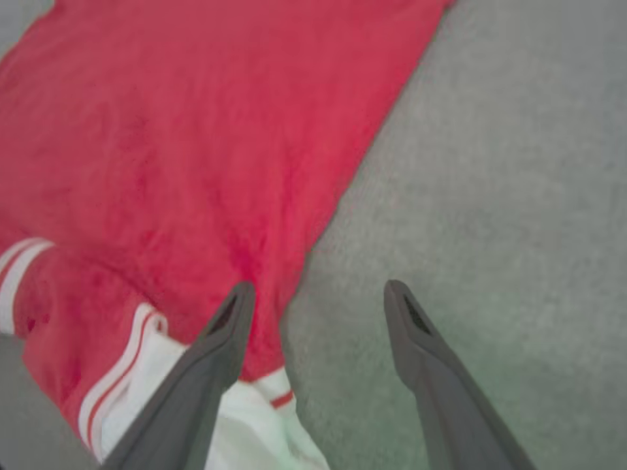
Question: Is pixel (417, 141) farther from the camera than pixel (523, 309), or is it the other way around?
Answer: Pixel (417, 141) is further.

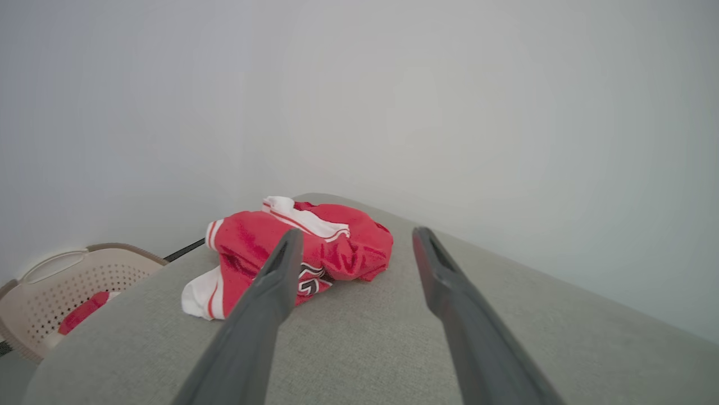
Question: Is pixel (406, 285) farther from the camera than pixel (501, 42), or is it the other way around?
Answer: Pixel (501, 42) is further.

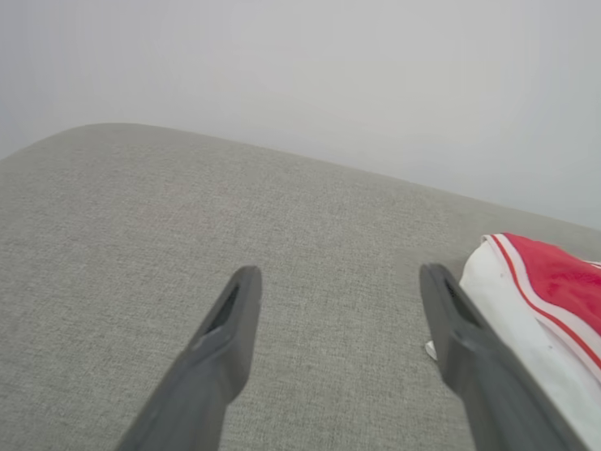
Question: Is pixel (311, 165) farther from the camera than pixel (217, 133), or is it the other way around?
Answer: Pixel (217, 133) is further.

